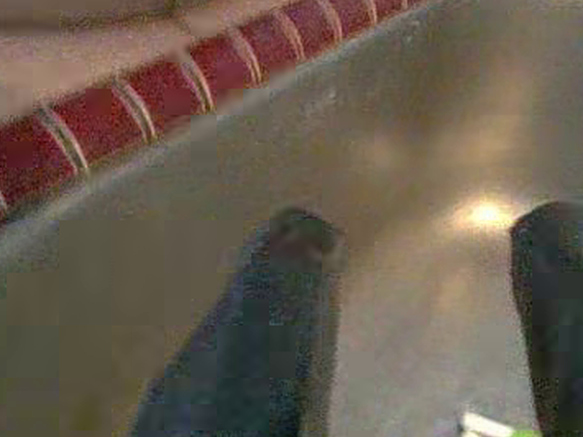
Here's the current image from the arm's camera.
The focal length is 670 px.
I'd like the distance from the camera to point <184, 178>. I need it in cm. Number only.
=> 18.4
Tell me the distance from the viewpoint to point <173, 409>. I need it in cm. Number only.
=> 6.3
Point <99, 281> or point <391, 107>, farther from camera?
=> point <391, 107>
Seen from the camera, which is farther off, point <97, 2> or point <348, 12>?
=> point <348, 12>
